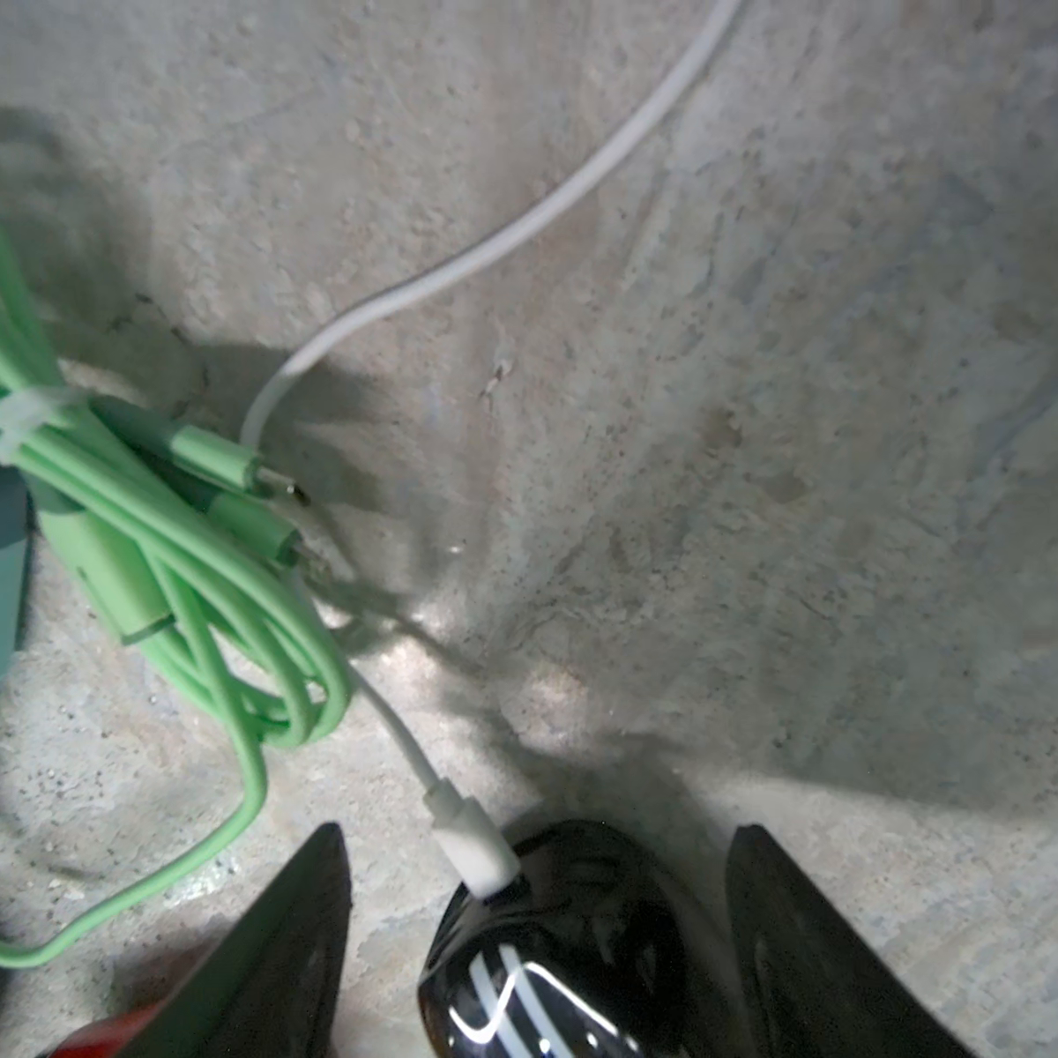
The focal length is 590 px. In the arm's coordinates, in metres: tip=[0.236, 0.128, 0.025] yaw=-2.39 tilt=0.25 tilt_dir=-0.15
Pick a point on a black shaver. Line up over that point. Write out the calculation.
Black shaver: pixel (547, 954)
Where the gripper would land: (552, 758)
Gap right in the picture ≈ 0.003 m
Gap up in the picture ≈ -0.014 m
Picture right, in the arm's axes = (cos(yaw), sin(yaw)) = (cos(-2.39), sin(-2.39)) = (-0.731, -0.683)
Picture up, in the arm's axes = (-sin(yaw), cos(yaw)) = (0.683, -0.731)
Move = gap right · picture right + gap up · picture up = 0.003 · (-0.731, -0.683) + (-0.014) · (0.683, -0.731) = (-0.012, 0.008) m
Target = tip + move = (0.236, 0.128) + (-0.012, 0.008) = (0.224, 0.136) m
Distance to move = √((-0.012)² + 0.008²) = 0.014 m
Lined up already (within 0.02 m)? 0.014 < 0.02, so yes
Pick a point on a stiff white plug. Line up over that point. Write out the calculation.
Stiff white plug: pixel (473, 848)
Where the gripper would land: (552, 758)
Gap right in the picture ≈ -0.012 m
Gap up in the picture ≈ -0.007 m
Picture right, in the arm's axes = (cos(yaw), sin(yaw)) = (cos(-2.39), sin(-2.39)) = (-0.731, -0.683)
Picture up, in the arm's axes = (-sin(yaw), cos(yaw)) = (0.683, -0.731)
Move = gap right · picture right + gap up · picture up = -0.012 · (-0.731, -0.683) + (-0.007) · (0.683, -0.731) = (0.004, 0.013) m
Target = tip + move = (0.236, 0.128) + (0.004, 0.013) = (0.240, 0.141) m
Distance to move = √(0.004² + 0.013²) = 0.014 m
Lined up already (within 0.02 m)? 0.014 < 0.02, so yes
